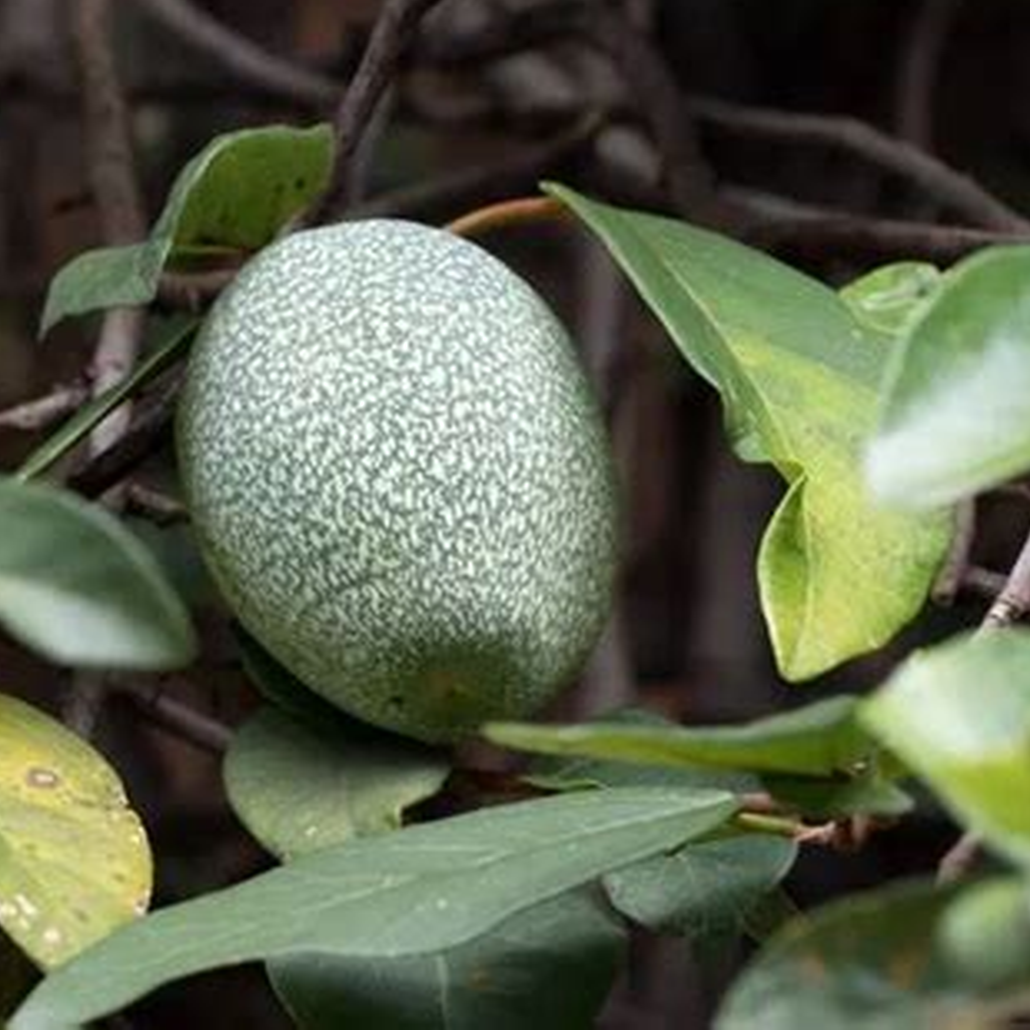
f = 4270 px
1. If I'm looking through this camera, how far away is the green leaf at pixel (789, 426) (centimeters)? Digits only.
51.4
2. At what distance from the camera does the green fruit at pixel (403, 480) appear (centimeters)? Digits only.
50.9
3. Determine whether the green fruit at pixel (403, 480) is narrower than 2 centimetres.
No.
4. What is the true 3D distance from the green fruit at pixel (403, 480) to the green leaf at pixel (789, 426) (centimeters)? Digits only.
4.7
